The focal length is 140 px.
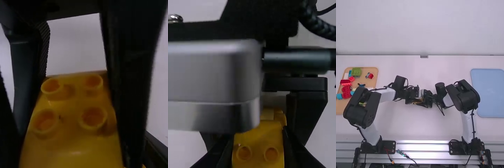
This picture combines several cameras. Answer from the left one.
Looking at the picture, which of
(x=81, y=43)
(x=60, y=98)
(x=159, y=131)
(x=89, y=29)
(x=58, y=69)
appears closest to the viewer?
(x=60, y=98)

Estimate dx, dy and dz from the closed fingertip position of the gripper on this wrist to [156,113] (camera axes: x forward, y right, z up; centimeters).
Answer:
(2.2, 5.7, 1.0)

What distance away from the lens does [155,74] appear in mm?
148

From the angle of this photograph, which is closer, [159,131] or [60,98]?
[60,98]

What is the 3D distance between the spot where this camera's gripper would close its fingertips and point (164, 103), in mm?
75

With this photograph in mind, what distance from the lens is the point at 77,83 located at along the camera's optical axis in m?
0.068

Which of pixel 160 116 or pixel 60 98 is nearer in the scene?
pixel 60 98

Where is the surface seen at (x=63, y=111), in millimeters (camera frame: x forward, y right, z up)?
(61, -9, -12)

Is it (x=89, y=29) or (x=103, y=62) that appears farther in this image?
(x=89, y=29)

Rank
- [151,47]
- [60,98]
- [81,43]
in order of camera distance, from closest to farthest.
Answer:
[151,47]
[60,98]
[81,43]

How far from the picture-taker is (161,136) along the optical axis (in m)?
0.102

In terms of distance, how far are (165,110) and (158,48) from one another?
0.328 ft

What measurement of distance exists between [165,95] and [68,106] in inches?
4.24

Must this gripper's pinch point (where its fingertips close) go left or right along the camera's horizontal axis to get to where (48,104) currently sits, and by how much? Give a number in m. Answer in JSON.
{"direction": "left", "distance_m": 0.022}

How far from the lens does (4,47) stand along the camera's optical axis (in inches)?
8.15

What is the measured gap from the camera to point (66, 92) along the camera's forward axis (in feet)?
0.216

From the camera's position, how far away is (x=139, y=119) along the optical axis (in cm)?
4.2

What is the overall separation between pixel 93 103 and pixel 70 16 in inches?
2.47

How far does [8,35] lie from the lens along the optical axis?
78 millimetres

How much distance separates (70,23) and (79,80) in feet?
0.684

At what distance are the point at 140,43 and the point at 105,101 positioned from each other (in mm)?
33

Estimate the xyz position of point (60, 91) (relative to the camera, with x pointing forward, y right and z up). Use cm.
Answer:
(6.4, -1.1, -0.3)

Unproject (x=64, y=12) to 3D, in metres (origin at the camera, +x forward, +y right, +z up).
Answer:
(0.087, -0.012, 0.045)

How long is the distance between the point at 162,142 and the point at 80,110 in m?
0.079

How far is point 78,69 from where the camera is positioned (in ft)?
0.530

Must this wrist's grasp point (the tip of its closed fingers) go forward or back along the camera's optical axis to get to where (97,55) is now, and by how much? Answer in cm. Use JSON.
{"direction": "forward", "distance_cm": 8.4}

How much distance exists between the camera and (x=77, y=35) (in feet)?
0.711
